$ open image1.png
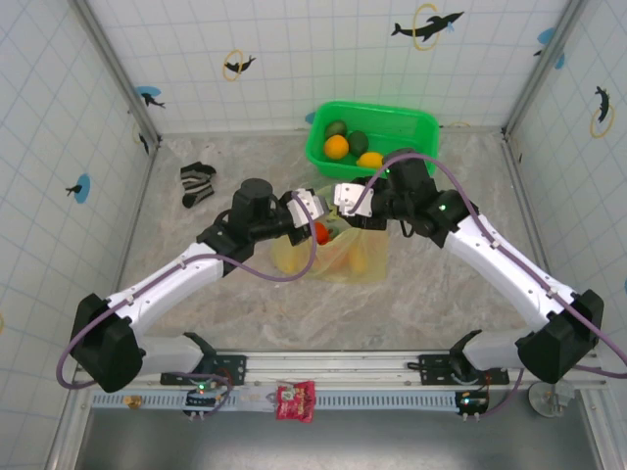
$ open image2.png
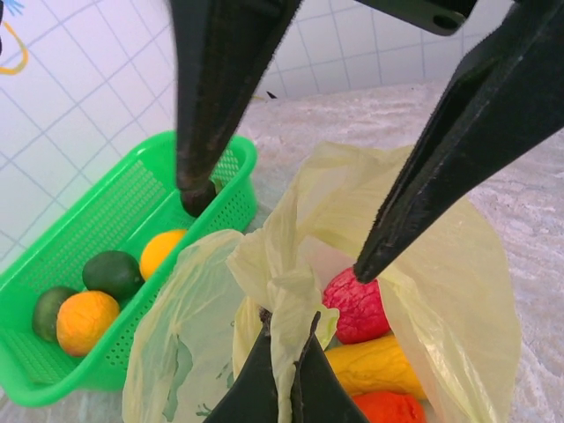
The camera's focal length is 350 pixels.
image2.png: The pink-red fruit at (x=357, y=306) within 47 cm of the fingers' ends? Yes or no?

Yes

